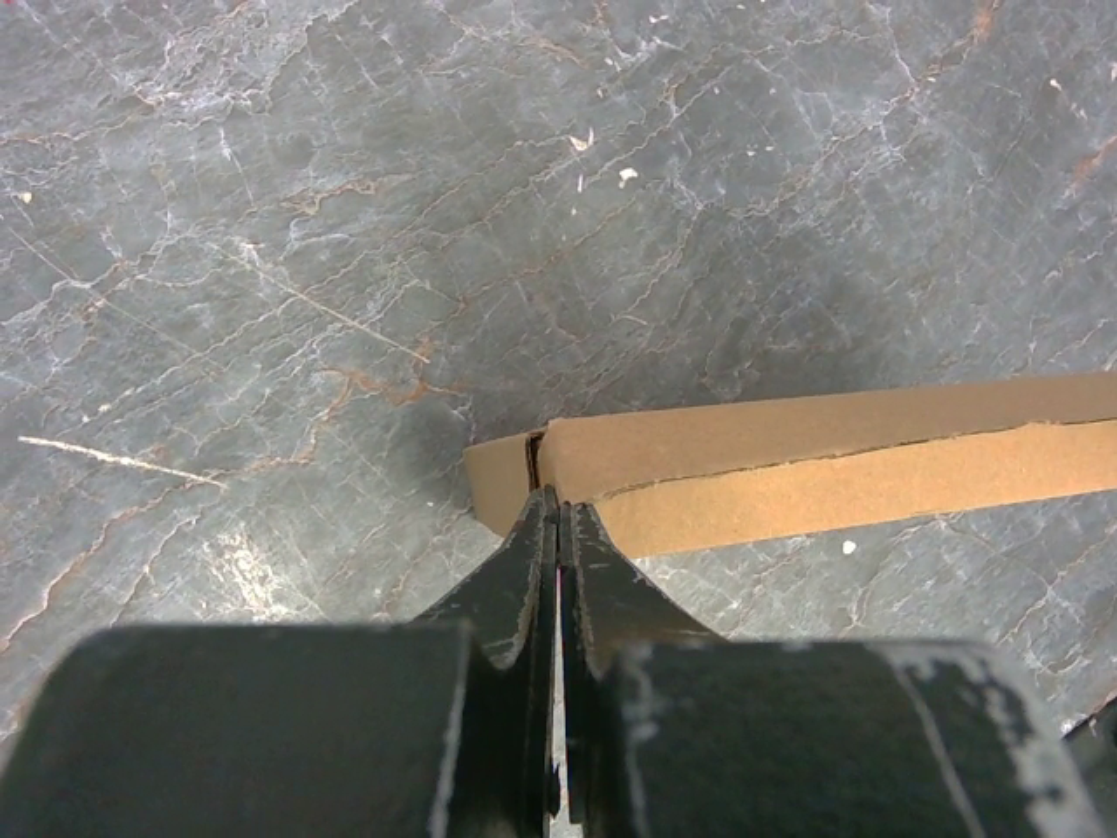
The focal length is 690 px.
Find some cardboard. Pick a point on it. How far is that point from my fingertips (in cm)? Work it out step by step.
Where the fingertips would meet: at (558, 510), depth ≈ 14.9 cm
Cardboard: at (688, 479), depth ≈ 14.6 cm
Ahead = object depth - fingertip depth = 14.6 - 14.9 = -0.3 cm
Right of the fingertips ≈ 2.8 cm
Down from the fingertips ≈ -0.7 cm
Total distance = √(ahead² + right² + down²) = √((-0.3)² + 2.8² + (-0.7)²) = 2.9 cm
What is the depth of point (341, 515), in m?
0.264
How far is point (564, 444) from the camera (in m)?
0.149
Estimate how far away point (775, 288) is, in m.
0.321
